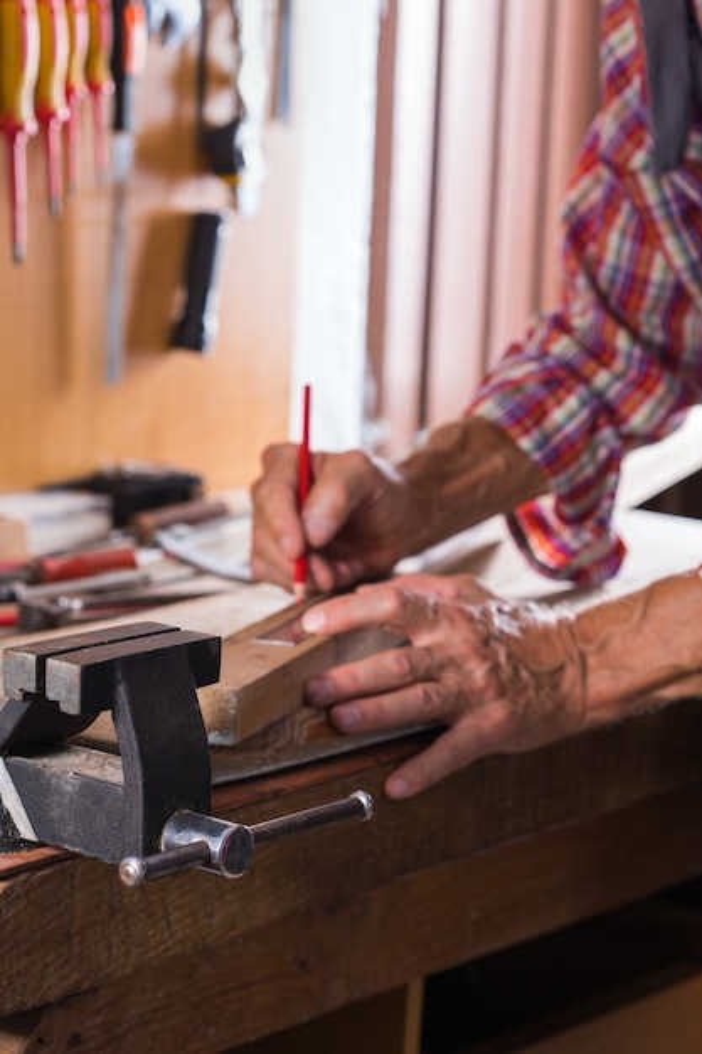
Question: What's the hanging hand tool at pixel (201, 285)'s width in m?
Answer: ~0.03 m

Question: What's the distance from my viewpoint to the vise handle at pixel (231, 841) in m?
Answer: ~1.26 m

